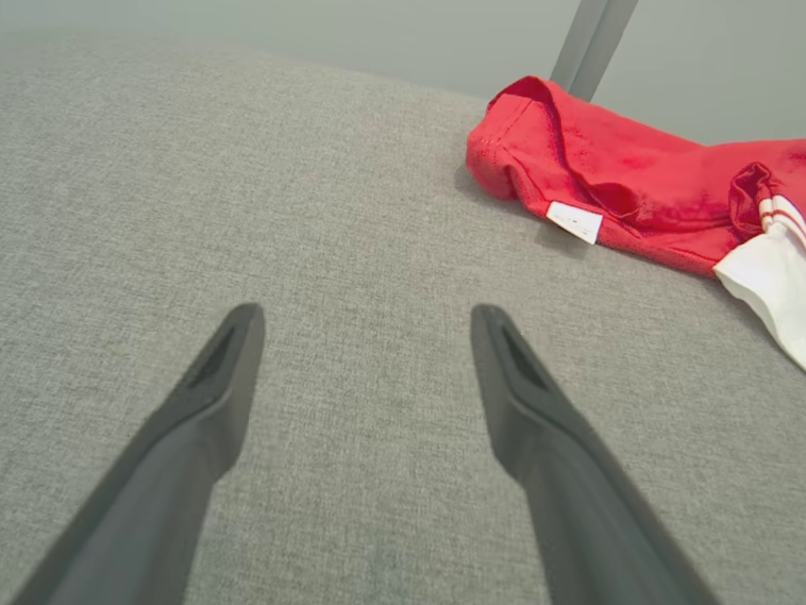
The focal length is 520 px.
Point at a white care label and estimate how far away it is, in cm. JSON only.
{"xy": [566, 215], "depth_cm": 25.8}
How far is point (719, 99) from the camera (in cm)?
69.3
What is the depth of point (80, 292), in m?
0.194
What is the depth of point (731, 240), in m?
0.266
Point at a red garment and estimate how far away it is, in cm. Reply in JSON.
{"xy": [678, 194], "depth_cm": 27.2}
